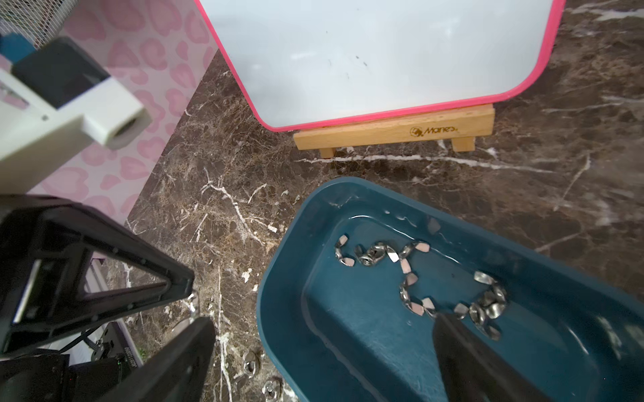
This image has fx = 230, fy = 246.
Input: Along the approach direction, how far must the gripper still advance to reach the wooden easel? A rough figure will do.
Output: Something like 16 centimeters.
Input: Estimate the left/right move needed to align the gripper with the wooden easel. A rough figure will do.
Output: Probably 7 centimeters to the right.
